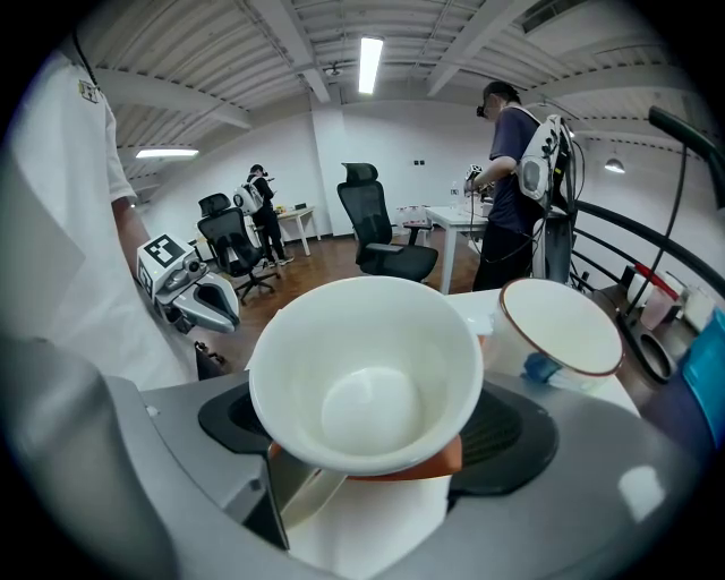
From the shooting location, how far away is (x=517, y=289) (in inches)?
3.30

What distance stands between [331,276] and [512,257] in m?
1.938

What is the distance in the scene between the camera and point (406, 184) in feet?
9.896

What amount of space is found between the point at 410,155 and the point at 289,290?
318.5cm

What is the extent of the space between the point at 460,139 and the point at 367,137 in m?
1.800

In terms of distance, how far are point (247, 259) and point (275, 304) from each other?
614 mm

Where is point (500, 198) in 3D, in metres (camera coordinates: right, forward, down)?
(0.639, 0.627, -0.405)

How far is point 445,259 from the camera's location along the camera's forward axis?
1.115 m

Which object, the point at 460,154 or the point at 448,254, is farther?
the point at 460,154

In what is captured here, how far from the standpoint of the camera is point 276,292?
6.843 ft

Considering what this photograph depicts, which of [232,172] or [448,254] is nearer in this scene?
[448,254]

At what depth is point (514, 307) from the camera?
0.245 ft

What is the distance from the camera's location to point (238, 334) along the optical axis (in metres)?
1.525

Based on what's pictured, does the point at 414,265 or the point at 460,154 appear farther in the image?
the point at 460,154

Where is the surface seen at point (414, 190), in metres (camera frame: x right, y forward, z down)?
(0.993, 3.067, -1.863)

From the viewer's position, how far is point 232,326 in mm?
207

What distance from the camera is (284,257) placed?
2915 mm
